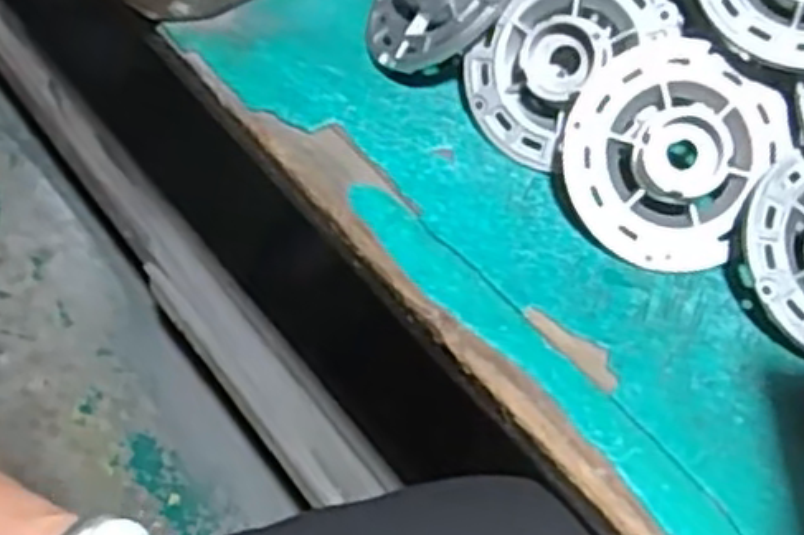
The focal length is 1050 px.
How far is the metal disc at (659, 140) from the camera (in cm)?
51.2
